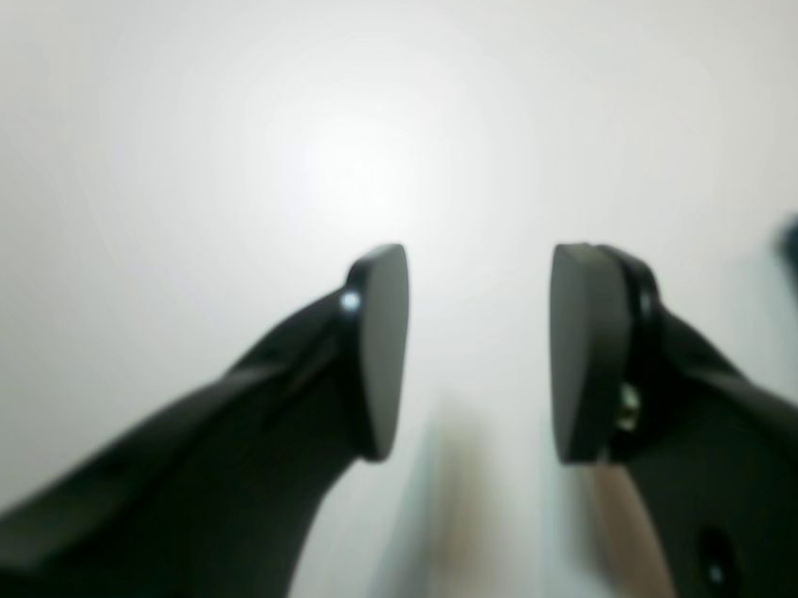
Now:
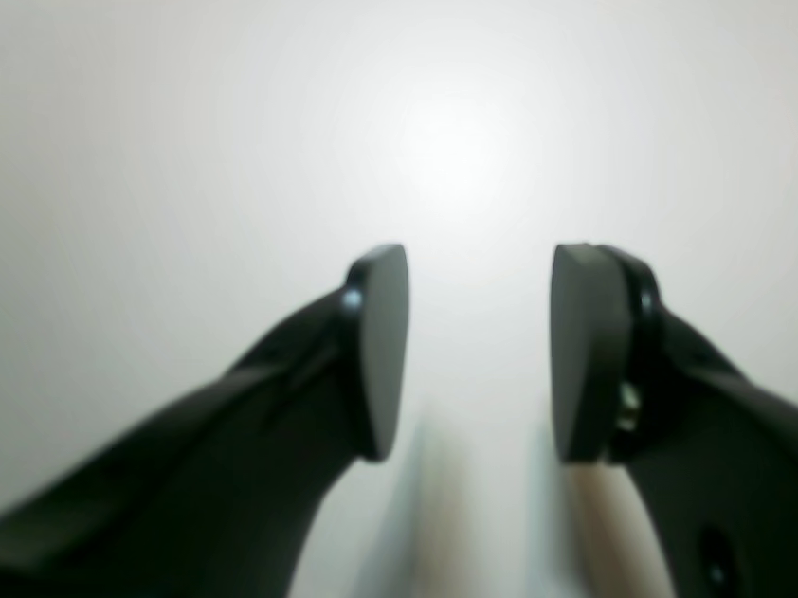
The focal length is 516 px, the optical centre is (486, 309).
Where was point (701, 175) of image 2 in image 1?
[490, 198]
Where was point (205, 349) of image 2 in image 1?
out of view
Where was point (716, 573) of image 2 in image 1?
on the gripper
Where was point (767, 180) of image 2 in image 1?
[555, 196]
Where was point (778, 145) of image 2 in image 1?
[564, 159]
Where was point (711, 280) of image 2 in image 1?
[506, 307]
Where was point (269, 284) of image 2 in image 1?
[35, 371]
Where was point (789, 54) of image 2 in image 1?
[569, 64]
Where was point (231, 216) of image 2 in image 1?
out of view
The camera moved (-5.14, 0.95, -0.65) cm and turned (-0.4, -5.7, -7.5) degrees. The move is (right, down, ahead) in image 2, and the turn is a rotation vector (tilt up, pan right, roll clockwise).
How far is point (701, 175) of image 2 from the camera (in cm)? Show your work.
In image 1: (490, 198)
Lens distortion: small
Without the rotation = (490, 198) rotated by (0.4, 5.7, 7.5) degrees = (556, 198)
Parallax in x = 556 - 701 = -145 px
Pixels from centre = 556 - 486 = 70 px
Depth = (focal length * move right - pixels from centre * move ahead) / parallax = (516 * (-5.14) - 70 * (-0.65)) / (-145) = (-2652.24 - (-45.5)) / (-145) = -2606.74 / (-145) = 18.0 cm
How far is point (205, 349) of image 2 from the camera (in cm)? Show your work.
In image 1: out of view, so can't triangulate
Estimated depth ≈ 17.9 cm
